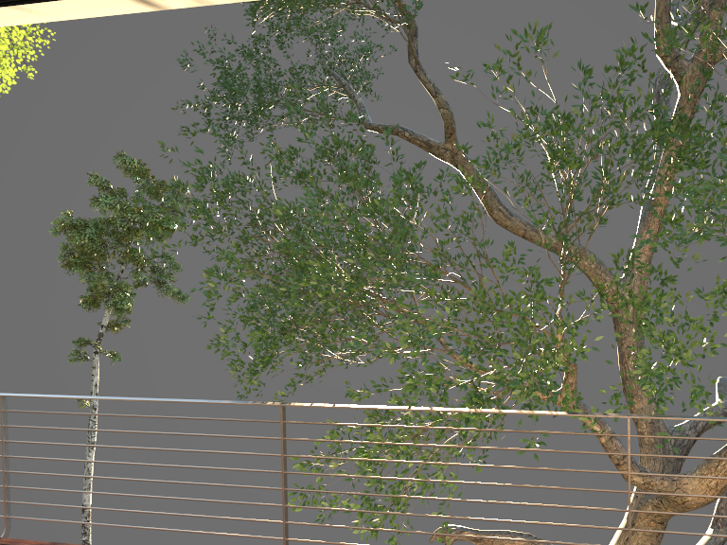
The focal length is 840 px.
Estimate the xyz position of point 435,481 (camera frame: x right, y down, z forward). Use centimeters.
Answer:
(34, 97, 387)

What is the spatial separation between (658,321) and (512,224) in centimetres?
536

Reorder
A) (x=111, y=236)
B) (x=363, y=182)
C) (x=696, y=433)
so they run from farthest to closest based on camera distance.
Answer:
1. (x=111, y=236)
2. (x=696, y=433)
3. (x=363, y=182)

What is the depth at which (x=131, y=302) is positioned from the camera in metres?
21.6

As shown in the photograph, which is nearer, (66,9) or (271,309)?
(66,9)

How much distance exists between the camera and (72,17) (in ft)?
13.4

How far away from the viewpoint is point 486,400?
6.58 meters

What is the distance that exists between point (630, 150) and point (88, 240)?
19.1m

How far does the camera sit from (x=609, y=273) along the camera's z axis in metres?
11.4

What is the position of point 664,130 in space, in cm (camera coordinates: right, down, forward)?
(244, -116, 662)

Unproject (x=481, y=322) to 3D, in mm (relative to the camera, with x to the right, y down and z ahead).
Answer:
(1070, 451, 7509)

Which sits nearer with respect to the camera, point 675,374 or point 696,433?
point 675,374

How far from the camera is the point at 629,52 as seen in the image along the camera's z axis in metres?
6.62

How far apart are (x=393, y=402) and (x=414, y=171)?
10.8 ft

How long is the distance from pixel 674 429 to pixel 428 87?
5747mm

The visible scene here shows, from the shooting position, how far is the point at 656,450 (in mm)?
11012

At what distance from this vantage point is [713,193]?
7.30m

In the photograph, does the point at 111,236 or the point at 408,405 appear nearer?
the point at 408,405

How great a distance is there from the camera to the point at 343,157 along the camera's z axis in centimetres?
962

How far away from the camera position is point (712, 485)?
962 centimetres

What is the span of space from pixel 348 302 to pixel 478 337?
10.1ft

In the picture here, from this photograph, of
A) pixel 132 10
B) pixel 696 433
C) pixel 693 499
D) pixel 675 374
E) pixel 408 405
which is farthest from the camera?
pixel 696 433

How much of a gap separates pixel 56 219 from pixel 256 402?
19.8 m
